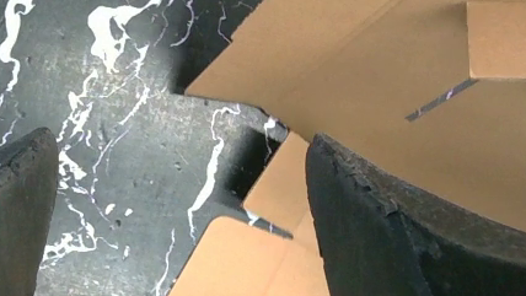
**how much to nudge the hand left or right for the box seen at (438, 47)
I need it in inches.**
Right 5.0in

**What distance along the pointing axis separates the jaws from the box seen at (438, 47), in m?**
0.096m

